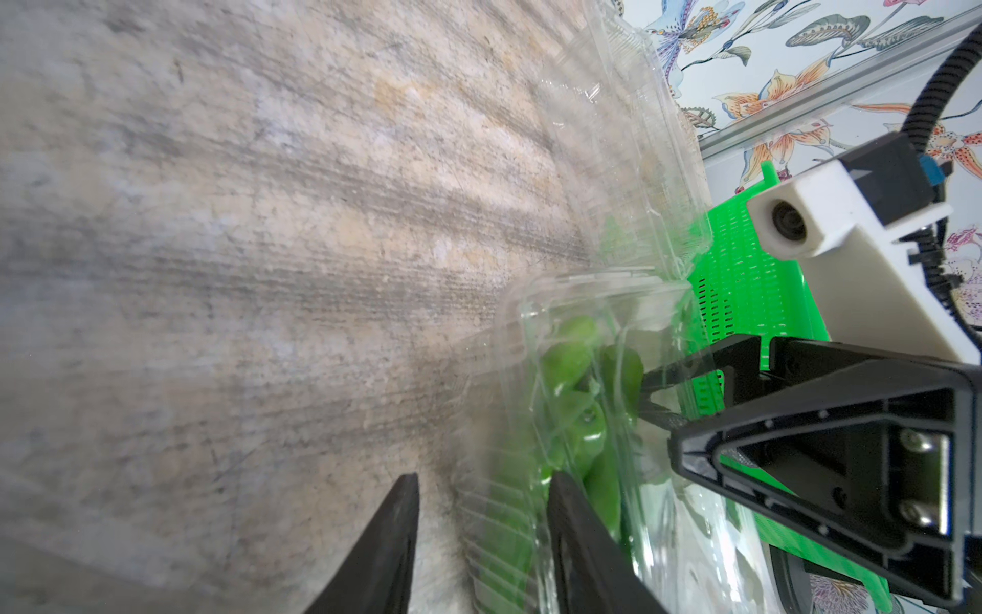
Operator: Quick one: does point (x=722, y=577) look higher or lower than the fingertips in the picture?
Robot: lower
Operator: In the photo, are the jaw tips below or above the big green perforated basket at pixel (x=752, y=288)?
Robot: below
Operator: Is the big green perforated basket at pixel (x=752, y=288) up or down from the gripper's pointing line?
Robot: down
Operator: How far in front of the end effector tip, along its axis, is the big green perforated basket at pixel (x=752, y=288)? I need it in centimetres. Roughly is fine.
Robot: 22 cm
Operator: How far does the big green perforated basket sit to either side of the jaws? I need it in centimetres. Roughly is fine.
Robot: 24 cm to the right
